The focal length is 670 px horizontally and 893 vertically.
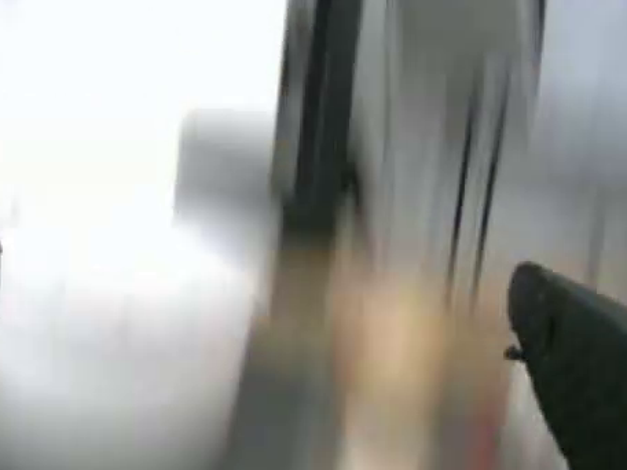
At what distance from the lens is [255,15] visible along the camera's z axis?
89.4cm

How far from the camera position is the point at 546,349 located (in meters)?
0.118

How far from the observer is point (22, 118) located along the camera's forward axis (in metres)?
0.905

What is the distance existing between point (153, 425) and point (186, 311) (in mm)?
61

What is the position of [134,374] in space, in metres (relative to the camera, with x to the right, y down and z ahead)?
(-0.109, 0.064, 0.394)

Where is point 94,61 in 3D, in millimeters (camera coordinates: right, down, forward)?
(-302, -180, 896)

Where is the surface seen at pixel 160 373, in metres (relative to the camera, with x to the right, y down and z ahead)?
(-0.095, 0.064, 0.402)

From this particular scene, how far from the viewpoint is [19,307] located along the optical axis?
14.82 inches

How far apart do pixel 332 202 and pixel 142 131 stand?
28.4 centimetres

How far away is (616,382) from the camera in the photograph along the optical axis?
0.103m

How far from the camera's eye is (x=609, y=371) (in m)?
0.104

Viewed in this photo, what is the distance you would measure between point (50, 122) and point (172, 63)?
0.187 m

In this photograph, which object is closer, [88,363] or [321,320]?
[88,363]

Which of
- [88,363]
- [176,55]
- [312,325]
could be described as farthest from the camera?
[176,55]

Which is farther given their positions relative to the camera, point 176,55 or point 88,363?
point 176,55

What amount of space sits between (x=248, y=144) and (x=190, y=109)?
0.087m

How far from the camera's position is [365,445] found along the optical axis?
43.5cm

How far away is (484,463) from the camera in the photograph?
0.441m

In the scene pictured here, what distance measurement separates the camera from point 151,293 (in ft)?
1.246

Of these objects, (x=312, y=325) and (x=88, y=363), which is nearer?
(x=88, y=363)

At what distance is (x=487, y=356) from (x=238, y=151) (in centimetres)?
43.4

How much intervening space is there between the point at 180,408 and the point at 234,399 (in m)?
0.044

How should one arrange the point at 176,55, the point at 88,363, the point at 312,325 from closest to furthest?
the point at 88,363 < the point at 312,325 < the point at 176,55
